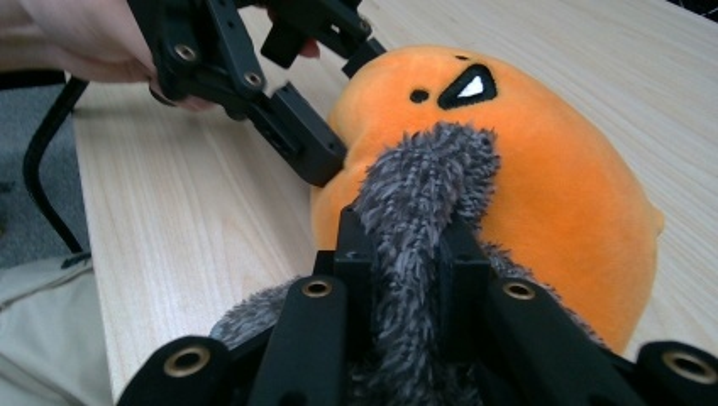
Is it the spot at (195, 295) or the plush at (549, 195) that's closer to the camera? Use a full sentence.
Of the spot at (195, 295) and the plush at (549, 195), the lower depth value goes to the plush at (549, 195).
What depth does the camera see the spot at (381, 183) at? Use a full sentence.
Relative to the camera, the spot at (381, 183) sits at a depth of 92 millimeters.
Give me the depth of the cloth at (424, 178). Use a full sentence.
The distance from the camera to the cloth at (424, 178) comes out to 89 millimeters.
